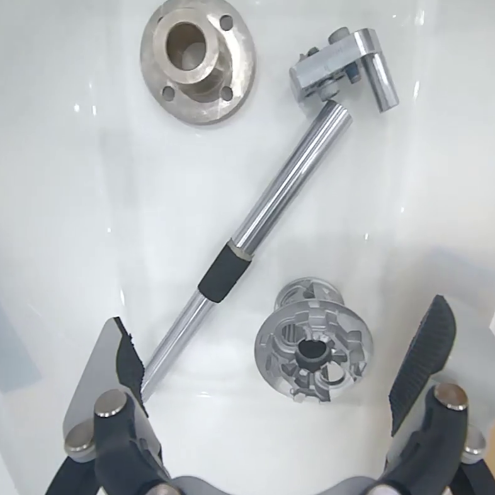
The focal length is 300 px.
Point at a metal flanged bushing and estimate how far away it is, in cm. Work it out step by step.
Pixel: (197, 50)
Opposite edges: (165, 2), (230, 114)
Span in the image = √((230 − 165)² + (114 − 2)²) = 129 px
Real span ≈ 6.2 cm
Distance from the camera = focal length × real span / span in the image = 300 × 6.2 / 129 = 14.4 cm
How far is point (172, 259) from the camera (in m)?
0.19
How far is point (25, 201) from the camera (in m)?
0.18
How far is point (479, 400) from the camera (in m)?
0.08
